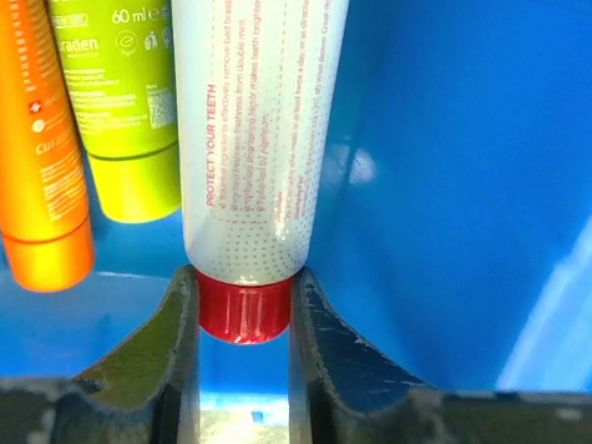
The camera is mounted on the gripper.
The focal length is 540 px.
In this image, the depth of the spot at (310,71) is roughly 10.2 cm.
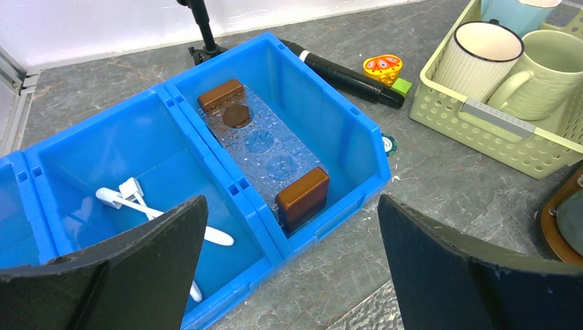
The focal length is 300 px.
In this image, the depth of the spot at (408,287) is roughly 11.0 cm.
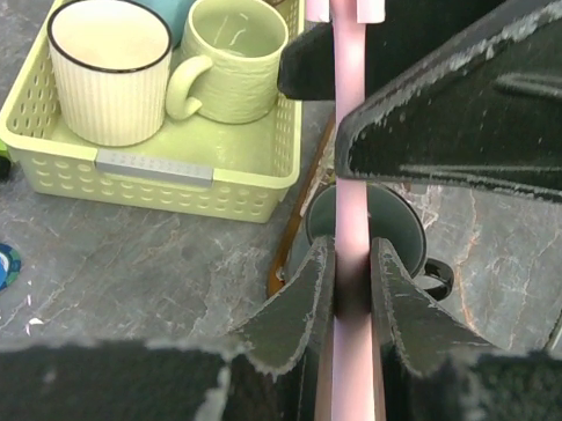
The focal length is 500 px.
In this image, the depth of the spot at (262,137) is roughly 51.1 cm.
